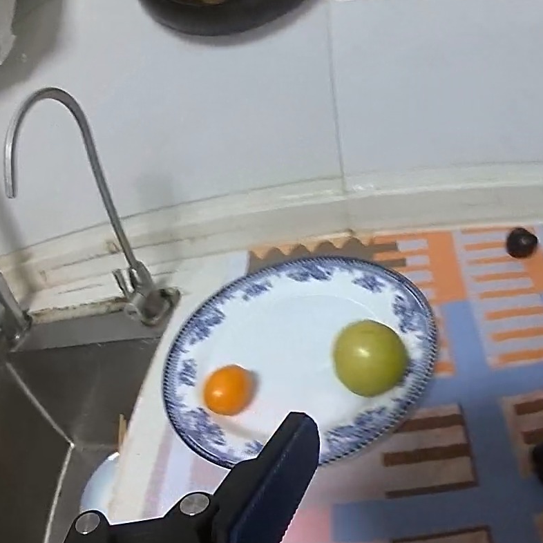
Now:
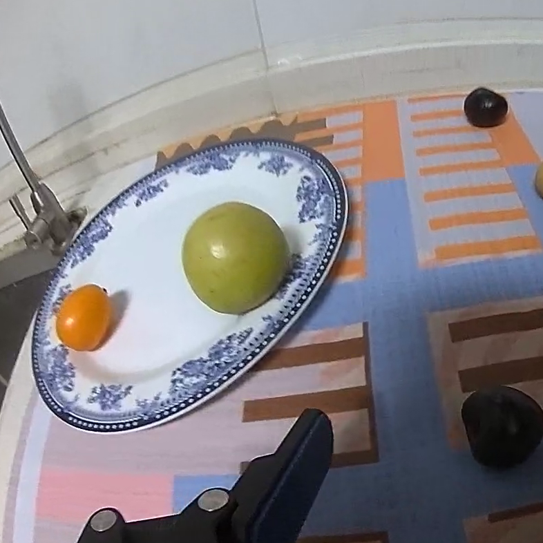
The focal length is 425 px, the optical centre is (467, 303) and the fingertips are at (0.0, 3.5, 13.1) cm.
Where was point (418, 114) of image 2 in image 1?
[469, 244]
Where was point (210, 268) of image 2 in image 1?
[360, 366]
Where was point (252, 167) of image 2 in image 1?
[348, 282]
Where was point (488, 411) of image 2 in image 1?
out of view
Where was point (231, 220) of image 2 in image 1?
[375, 334]
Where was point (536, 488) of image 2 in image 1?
out of view
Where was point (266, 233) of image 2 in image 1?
[397, 345]
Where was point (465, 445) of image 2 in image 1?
[531, 474]
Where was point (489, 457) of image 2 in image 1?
out of view
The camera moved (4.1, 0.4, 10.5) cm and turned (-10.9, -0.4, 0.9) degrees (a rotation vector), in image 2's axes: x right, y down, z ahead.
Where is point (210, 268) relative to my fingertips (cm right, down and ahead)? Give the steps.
Same point in image 1: (360, 366)
Lens distortion: too large to triangulate
Estimated depth ≈ 14.6 cm
Right of the camera ≈ -10.2 cm
Down from the camera ≈ -1.4 cm
From the fingertips = (right, down, depth) − fingertips = (-10.2, -1.4, 14.6) − (0.0, 3.5, 13.1) = (-10.2, -4.9, 1.5) cm
Between the fingers? no
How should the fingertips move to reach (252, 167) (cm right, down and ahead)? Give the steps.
Same point in image 1: (348, 282)
Lens distortion: too large to triangulate
Estimated depth ≈ 24.2 cm
Right of the camera ≈ -14.0 cm
Down from the camera ≈ -8.9 cm
From the fingertips = (right, down, depth) − fingertips = (-14.0, -8.9, 24.2) − (0.0, 3.5, 13.1) = (-14.0, -12.4, 11.1) cm
Between the fingers? no
